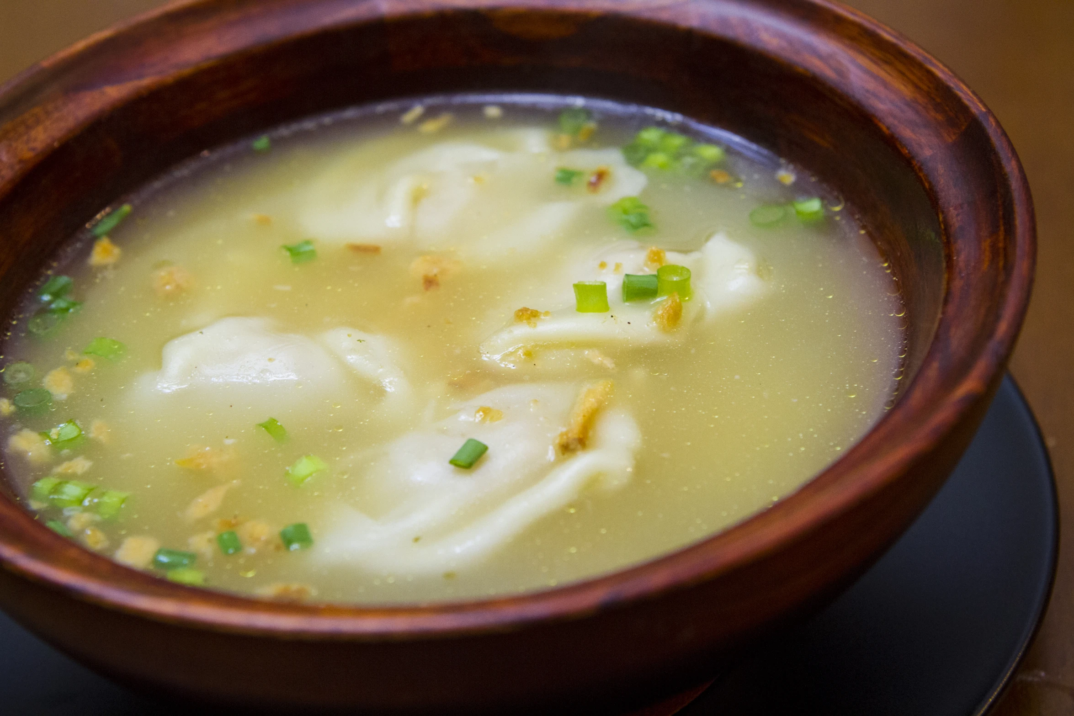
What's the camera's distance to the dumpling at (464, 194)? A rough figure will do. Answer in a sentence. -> The distance from the camera to the dumpling at (464, 194) comes out to 12 in.
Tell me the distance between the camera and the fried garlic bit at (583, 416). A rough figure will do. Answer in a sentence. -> The fried garlic bit at (583, 416) sits 10 in from the camera.
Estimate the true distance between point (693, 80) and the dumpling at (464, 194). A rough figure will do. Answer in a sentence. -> The 3D distance between point (693, 80) and the dumpling at (464, 194) comes to 2 in.
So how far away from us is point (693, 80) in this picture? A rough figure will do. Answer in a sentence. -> The camera is separated from point (693, 80) by 12 in.
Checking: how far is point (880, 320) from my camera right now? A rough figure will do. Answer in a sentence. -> From the lens, point (880, 320) is about 10 in away.
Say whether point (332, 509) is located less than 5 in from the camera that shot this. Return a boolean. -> false
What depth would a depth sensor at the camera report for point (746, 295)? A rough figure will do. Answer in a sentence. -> The z-distance from the camera to point (746, 295) is 11 in.
